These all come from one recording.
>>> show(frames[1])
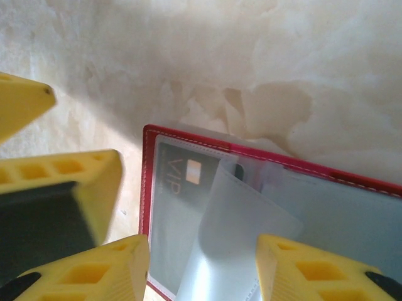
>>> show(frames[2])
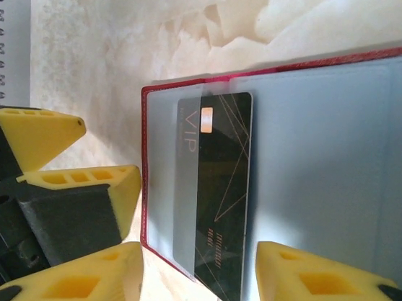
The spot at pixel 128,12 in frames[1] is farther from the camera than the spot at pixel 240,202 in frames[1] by 4.4 centimetres.
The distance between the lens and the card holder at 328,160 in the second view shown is 9.4 centimetres.
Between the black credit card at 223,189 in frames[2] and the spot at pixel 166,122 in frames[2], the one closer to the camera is the black credit card at 223,189 in frames[2].
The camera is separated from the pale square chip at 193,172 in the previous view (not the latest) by 13.0 centimetres.
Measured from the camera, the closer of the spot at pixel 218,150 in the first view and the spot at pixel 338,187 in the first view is the spot at pixel 338,187 in the first view.
